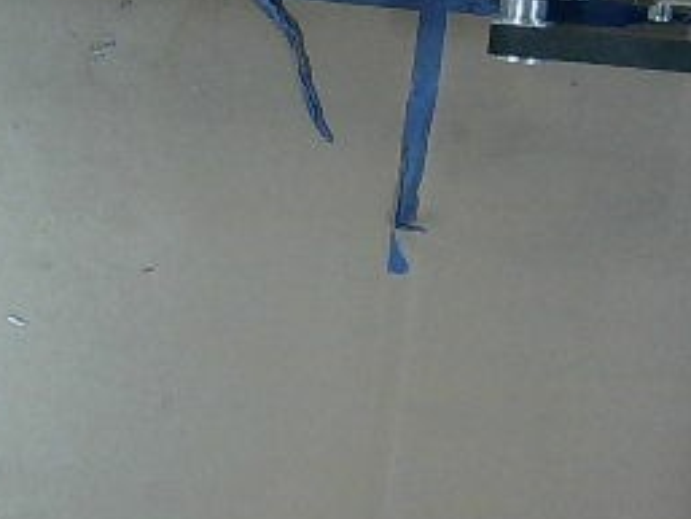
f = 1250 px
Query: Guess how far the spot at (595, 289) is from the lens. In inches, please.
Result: Approximately 18.6 inches.
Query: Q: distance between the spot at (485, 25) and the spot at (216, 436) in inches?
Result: They're about 7.2 inches apart.
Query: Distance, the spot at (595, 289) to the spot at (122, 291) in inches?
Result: It comes to 6.9 inches.
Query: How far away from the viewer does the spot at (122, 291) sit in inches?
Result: I'd say 18.2 inches.
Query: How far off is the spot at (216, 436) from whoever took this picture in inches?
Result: 18.7 inches.
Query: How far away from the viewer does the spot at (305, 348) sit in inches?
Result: Estimated at 18.5 inches.
